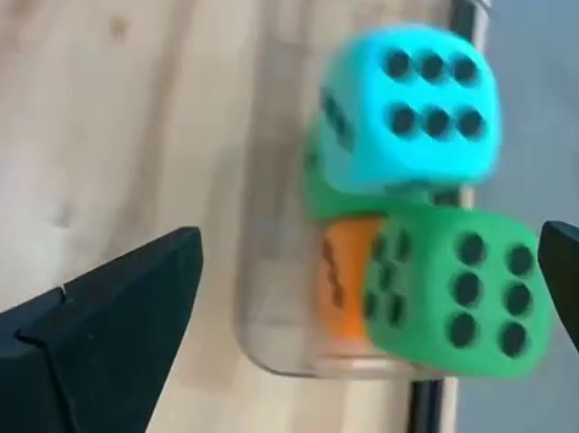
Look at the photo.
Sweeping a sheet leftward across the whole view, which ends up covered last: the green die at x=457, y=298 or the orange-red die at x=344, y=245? the orange-red die
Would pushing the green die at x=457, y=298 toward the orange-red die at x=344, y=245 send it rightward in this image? no
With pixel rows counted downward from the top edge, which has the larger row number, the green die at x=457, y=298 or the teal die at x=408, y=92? the green die
